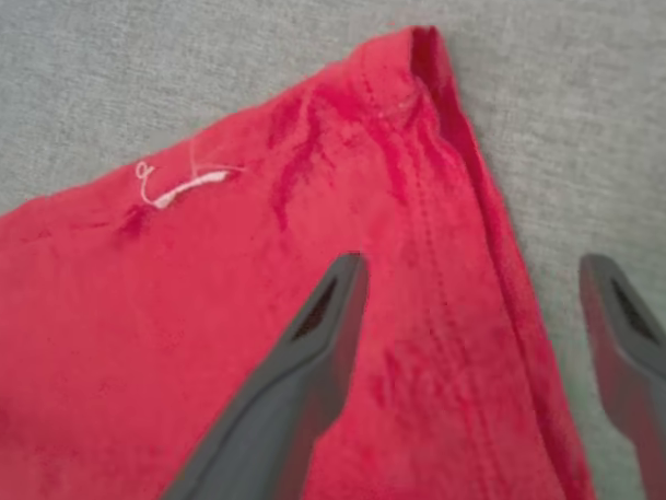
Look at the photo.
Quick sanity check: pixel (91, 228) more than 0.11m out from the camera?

Yes

